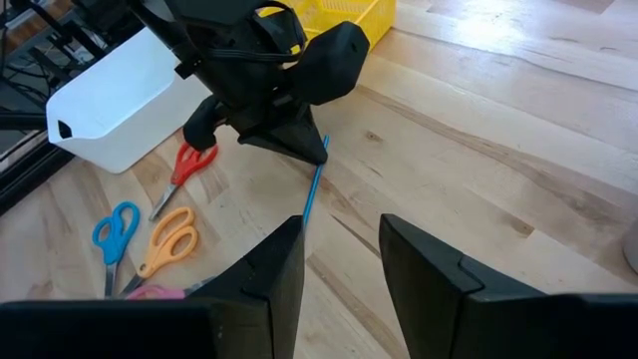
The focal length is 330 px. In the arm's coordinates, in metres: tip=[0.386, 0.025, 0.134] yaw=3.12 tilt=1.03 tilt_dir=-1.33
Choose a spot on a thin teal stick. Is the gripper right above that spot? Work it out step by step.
Thin teal stick: pixel (326, 139)
Spot straight below the gripper: (418, 319)
Gap right in the image ≈ -0.062 m
Gap up in the image ≈ 0.179 m
Image right, in the arm's axes = (cos(yaw), sin(yaw)) = (cos(3.12), sin(3.12)) = (-1.000, 0.022)
Image up, in the arm's axes = (-sin(yaw), cos(yaw)) = (-0.022, -1.000)
Move = gap right × image right + gap up × image up = -0.062 × (-1.000, 0.022) + 0.179 × (-0.022, -1.000) = (0.058, -0.180) m
Goal = tip + move = (0.386, 0.025) + (0.058, -0.180) = (0.444, -0.155) m
Distance to move = √(0.058² + (-0.180)²) = 0.189 m
Lined up (within 0.02 m)? 0.189 ≥ 0.02, so no
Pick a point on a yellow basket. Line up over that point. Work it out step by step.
Yellow basket: pixel (322, 14)
Spot straight below the gripper: (418, 319)
Gap right in the image ≈ -0.059 m
Gap up in the image ≈ 0.402 m
Image right, in the arm's axes = (cos(yaw), sin(yaw)) = (cos(3.12), sin(3.12)) = (-1.000, 0.022)
Image up, in the arm's axes = (-sin(yaw), cos(yaw)) = (-0.022, -1.000)
Move = gap right × image right + gap up × image up = -0.059 × (-1.000, 0.022) + 0.402 × (-0.022, -1.000) = (0.050, -0.403) m
Goal = tip + move = (0.386, 0.025) + (0.050, -0.403) = (0.436, -0.378) m
Distance to move = √(0.050² + (-0.403)²) = 0.406 m
Lined up to begin with (within 0.02 m)? 0.406 ≥ 0.02, so no
